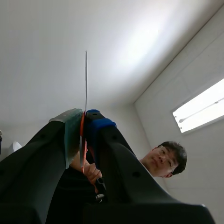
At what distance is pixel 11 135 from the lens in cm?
235.1

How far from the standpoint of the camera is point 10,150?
199.3cm

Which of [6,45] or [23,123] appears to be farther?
[23,123]

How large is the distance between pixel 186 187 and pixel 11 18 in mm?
2419

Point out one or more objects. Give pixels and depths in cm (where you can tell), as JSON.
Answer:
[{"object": "paddle", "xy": [85, 79]}, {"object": "person", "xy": [164, 161], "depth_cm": 86.9}]

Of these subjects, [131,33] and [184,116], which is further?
[184,116]

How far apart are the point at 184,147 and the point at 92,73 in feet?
4.322

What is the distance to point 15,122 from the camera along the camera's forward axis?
86.58 inches

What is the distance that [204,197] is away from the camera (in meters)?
2.016

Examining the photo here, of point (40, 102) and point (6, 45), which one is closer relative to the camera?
point (6, 45)

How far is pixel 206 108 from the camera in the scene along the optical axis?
167.4 cm

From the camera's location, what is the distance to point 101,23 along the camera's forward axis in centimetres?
117.4

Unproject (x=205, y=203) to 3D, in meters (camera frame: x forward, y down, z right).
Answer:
(2.023, 0.991, 1.013)

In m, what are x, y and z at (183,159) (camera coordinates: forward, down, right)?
(0.867, 0.221, 0.332)

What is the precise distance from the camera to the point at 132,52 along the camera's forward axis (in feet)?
5.188

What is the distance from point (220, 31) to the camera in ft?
4.592

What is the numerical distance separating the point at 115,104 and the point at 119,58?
1137 millimetres

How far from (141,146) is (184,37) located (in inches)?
69.04
